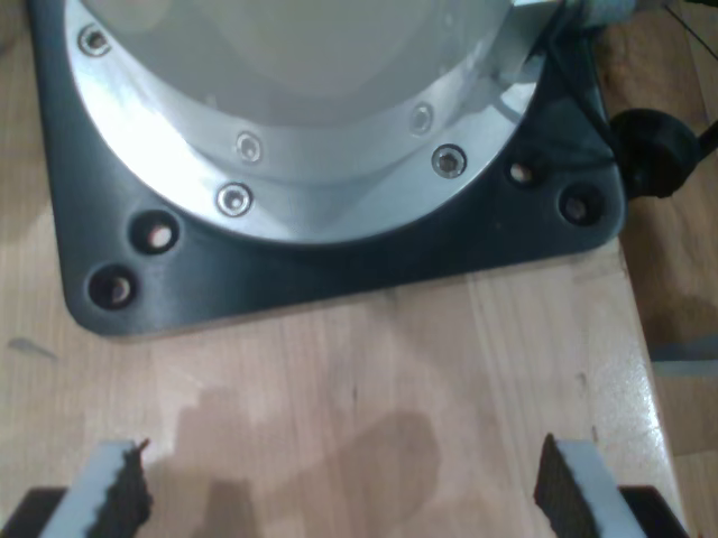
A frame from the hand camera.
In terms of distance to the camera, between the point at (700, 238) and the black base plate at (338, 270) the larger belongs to the point at (700, 238).
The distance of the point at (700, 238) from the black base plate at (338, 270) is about 88.8 cm.
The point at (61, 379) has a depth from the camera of 17.6 cm.
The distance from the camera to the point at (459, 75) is 10.2 cm.
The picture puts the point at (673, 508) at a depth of 17.5 cm.
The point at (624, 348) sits 18.1 cm from the camera.
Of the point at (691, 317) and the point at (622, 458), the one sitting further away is the point at (691, 317).
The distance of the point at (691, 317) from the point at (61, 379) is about 89.8 cm.
